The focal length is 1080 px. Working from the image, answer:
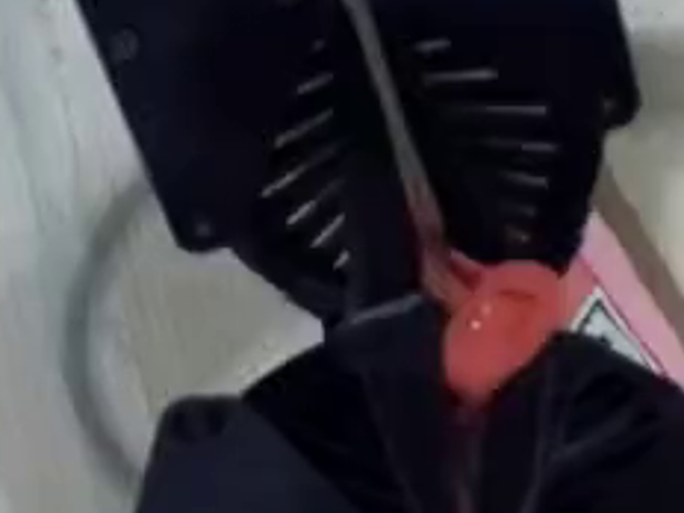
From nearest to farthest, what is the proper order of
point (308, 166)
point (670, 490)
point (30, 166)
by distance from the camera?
point (670, 490) → point (308, 166) → point (30, 166)

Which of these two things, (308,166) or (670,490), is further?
(308,166)

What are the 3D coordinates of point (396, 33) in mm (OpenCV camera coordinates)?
(10, -40, 195)

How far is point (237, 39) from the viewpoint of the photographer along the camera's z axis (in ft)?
0.639

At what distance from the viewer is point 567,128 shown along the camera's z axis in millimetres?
200

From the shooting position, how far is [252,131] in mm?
202

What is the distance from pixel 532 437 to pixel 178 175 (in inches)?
3.27

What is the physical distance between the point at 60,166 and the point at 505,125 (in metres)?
0.166

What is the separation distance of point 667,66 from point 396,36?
129 millimetres

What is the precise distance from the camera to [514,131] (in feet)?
0.660

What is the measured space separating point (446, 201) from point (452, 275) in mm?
15

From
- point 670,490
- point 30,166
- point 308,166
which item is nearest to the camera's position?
point 670,490

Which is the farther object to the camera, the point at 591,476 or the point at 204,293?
the point at 204,293

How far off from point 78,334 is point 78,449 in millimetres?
36

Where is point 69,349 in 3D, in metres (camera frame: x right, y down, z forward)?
(-0.081, 0.028, 0.334)

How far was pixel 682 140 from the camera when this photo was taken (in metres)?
0.299

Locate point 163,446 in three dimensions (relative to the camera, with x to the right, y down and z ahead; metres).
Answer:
(-0.025, 0.028, 0.160)

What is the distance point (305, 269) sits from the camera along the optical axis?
21.3 cm

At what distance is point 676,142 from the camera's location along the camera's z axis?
11.77 inches

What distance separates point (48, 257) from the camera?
33.0 centimetres

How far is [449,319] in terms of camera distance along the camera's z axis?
19.1 centimetres

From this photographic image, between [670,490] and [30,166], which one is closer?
[670,490]

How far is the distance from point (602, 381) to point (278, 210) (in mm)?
72
